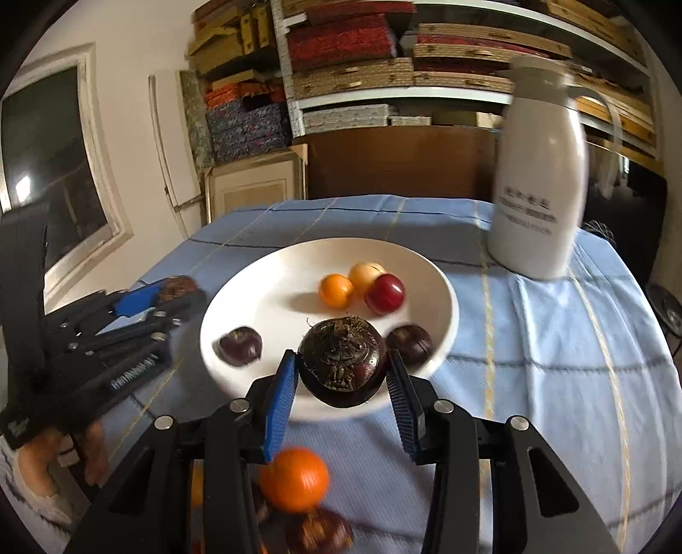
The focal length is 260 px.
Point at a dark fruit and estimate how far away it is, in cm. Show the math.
Pixel: (342, 353)
Endpoints: (340, 318), (345, 407)
Size in the image = sqrt((345 - 340)^2 + (407 - 318)^2) = 89 px
Real size: about 4.0 cm
Depth = focal length * real size / size in the image = 260 * 4.0 / 89 = 11.7 cm
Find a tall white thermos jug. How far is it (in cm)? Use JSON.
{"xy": [541, 177], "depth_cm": 22.1}
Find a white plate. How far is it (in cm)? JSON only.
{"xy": [271, 297], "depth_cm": 31.2}
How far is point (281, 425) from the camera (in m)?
0.080
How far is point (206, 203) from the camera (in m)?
1.294
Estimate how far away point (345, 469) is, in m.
0.153
